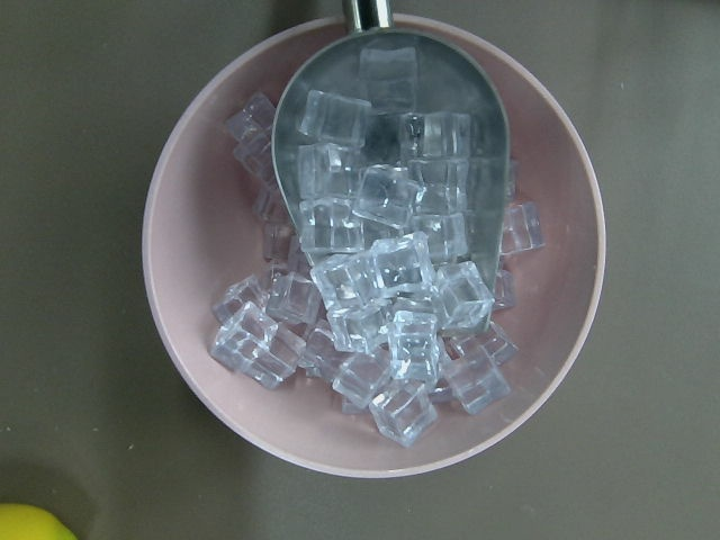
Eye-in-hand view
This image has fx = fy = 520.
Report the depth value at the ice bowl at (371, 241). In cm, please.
I'd say 23.4 centimetres.
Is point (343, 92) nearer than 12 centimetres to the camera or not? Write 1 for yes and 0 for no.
0
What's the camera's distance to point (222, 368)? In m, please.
Its depth is about 0.250 metres.
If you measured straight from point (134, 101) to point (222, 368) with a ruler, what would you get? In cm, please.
That's roughly 17.1 centimetres.
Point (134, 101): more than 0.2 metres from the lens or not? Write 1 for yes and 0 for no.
1
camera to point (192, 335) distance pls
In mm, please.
About 240 millimetres from the camera.
